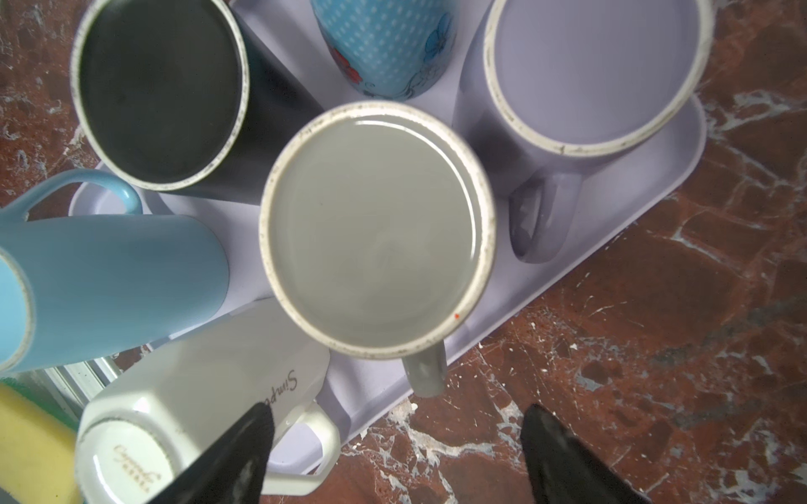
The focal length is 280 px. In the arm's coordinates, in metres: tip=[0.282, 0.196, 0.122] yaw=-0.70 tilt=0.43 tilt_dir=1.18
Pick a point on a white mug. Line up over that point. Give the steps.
White mug: at (248, 359)
Going straight down, the gripper lands at: (411, 319)
Error right in the picture ≈ -0.078 m
Error up in the picture ≈ -0.003 m
Picture right, in the arm's axes = (cos(yaw), sin(yaw)) = (cos(-0.70), sin(-0.70)) = (0.765, -0.644)
Picture up, in the arm's axes = (-sin(yaw), cos(yaw)) = (0.644, 0.765)
Move = error right · picture right + error up · picture up = -0.078 · (0.765, -0.644) + (-0.003) · (0.644, 0.765) = (-0.062, 0.048) m
New position = tip + move = (0.282, 0.196) + (-0.062, 0.048) = (0.220, 0.244) m
Distance to move = √((-0.062)² + 0.048²) = 0.078 m
Already lined up (within 0.02 m)? 0.078 ≥ 0.02, so no
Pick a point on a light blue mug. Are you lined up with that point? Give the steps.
Light blue mug: at (107, 282)
Going straight down, the gripper lands at: (411, 319)
Error right in the picture ≈ -0.149 m
Error up in the picture ≈ 0.034 m
Picture right, in the arm's axes = (cos(yaw), sin(yaw)) = (cos(-0.70), sin(-0.70)) = (0.765, -0.644)
Picture up, in the arm's axes = (-sin(yaw), cos(yaw)) = (0.644, 0.765)
Move = error right · picture right + error up · picture up = -0.149 · (0.765, -0.644) + 0.034 · (0.644, 0.765) = (-0.092, 0.122) m
New position = tip + move = (0.282, 0.196) + (-0.092, 0.122) = (0.190, 0.318) m
Distance to move = √((-0.092)² + 0.122²) = 0.153 m
Lined up (within 0.02 m)? 0.153 ≥ 0.02, so no
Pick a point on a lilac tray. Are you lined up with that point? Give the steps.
Lilac tray: at (365, 387)
Going straight down, the gripper lands at: (411, 319)
Error right in the picture ≈ -0.033 m
Error up in the picture ≈ -0.049 m
Picture right, in the arm's axes = (cos(yaw), sin(yaw)) = (cos(-0.70), sin(-0.70)) = (0.765, -0.644)
Picture up, in the arm's axes = (-sin(yaw), cos(yaw)) = (0.644, 0.765)
Move = error right · picture right + error up · picture up = -0.033 · (0.765, -0.644) + (-0.049) · (0.644, 0.765) = (-0.057, -0.016) m
New position = tip + move = (0.282, 0.196) + (-0.057, -0.016) = (0.225, 0.180) m
Distance to move = √((-0.057)² + (-0.016)²) = 0.059 m
Lined up (within 0.02 m)? 0.059 ≥ 0.02, so no
